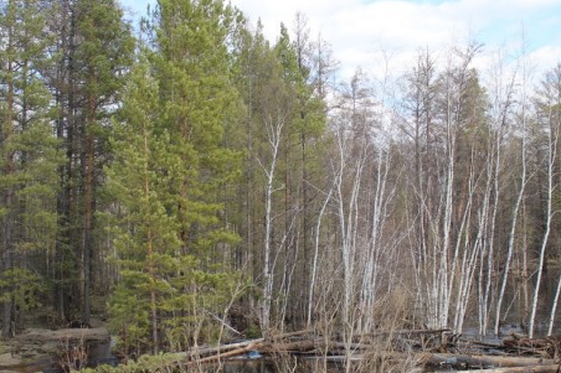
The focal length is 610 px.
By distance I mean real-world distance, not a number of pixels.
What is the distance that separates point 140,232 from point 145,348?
3948mm

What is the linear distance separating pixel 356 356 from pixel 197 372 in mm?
4562

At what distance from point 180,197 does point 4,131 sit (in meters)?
8.73

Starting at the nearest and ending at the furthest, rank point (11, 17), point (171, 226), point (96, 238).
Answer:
point (171, 226) < point (11, 17) < point (96, 238)

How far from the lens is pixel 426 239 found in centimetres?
2674

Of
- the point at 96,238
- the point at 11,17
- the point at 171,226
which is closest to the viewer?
the point at 171,226

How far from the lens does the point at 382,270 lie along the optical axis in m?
23.0

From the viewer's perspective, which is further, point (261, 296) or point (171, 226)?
point (261, 296)

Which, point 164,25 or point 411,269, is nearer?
point 164,25

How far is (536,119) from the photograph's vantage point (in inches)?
1248

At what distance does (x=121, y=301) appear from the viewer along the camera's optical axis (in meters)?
17.3

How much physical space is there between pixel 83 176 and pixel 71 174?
3.42ft

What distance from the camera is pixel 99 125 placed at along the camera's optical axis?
2377cm

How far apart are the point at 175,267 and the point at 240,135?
9.59m

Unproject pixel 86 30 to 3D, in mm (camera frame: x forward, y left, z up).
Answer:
(24301, 7669, 6151)

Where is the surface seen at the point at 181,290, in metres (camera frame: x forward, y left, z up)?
(18.42, 3.03, -3.20)

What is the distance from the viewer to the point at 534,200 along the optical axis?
39.1 metres

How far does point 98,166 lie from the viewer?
1031 inches

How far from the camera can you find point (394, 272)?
2280cm

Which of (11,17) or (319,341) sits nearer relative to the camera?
(319,341)

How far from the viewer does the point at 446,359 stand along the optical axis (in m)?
16.8

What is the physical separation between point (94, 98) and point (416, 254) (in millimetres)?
15601

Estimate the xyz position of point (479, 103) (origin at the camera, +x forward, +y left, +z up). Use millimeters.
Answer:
(27338, -8857, 3678)
